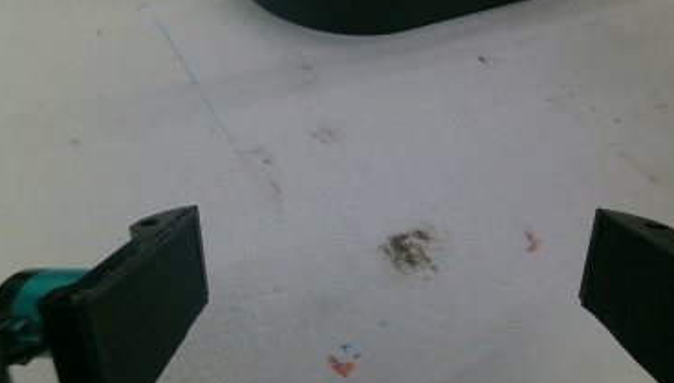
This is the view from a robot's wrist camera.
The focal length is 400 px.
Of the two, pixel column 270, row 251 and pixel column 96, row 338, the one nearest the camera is pixel column 96, row 338.
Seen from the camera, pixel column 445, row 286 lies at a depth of 15.6 cm.
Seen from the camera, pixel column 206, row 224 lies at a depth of 16.5 cm.
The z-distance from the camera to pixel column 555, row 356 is 14.3 cm.
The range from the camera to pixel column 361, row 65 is 24.3 cm.
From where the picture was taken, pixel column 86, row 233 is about 15.8 cm away.
